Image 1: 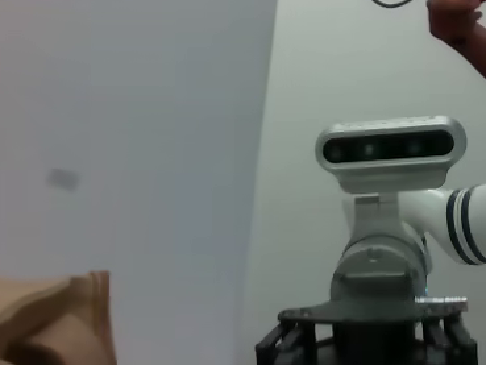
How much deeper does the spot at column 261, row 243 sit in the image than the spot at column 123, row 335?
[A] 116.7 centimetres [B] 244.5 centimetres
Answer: A
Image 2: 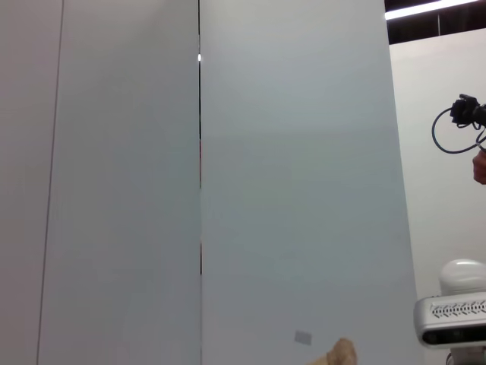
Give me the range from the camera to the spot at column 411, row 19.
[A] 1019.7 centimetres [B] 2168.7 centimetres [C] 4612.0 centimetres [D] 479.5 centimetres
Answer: D
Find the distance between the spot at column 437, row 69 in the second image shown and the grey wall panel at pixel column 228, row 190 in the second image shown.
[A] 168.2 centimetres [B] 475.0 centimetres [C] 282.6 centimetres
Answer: C
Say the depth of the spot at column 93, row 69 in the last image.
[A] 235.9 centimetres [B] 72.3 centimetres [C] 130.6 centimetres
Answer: B
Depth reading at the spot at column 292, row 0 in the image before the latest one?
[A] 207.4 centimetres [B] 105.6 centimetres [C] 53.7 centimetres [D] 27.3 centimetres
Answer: A
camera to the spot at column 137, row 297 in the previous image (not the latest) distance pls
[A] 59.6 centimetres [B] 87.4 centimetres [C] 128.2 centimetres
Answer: B
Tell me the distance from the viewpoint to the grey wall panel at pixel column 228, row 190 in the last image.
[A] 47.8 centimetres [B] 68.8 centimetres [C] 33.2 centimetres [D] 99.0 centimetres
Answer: D
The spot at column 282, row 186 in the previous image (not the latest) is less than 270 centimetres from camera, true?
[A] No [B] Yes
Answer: B
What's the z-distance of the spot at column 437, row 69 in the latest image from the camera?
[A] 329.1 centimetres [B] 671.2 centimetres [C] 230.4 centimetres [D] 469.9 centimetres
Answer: A
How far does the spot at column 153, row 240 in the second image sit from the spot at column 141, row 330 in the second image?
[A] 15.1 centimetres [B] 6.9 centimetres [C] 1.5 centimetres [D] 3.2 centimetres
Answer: A
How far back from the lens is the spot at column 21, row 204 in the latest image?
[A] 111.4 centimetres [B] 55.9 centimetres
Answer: B
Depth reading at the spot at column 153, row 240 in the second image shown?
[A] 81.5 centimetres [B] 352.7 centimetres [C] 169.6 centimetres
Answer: A
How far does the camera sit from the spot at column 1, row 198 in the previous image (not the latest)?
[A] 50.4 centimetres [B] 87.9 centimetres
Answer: B
